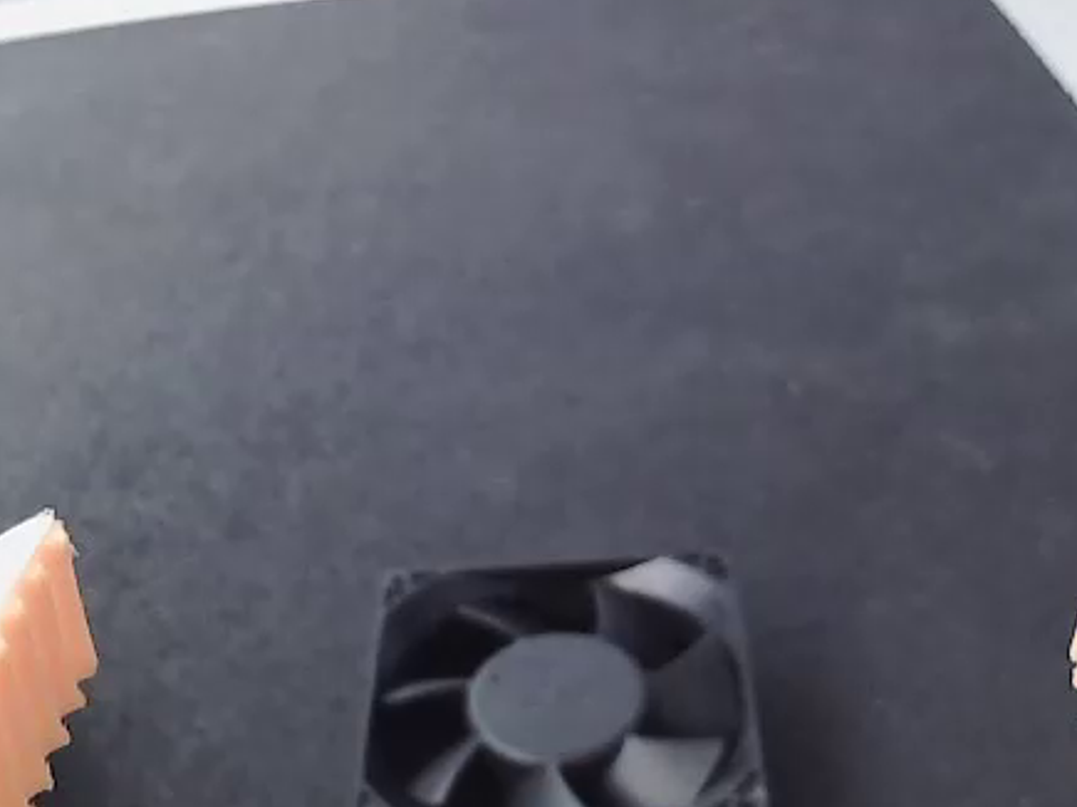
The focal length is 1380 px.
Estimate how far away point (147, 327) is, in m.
0.550
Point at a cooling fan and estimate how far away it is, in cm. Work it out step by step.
Position in the image: (563, 743)
Endpoints: (365, 748), (755, 724)
Apparent size = √((755 - 365)² + (748 - 724)²) = 391 px
True size ≈ 9.1 cm
Distance = focal length × true size / apparent size = 1380 × 9.1 / 391 = 32.1 cm
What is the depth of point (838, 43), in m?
0.785
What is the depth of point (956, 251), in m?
0.552
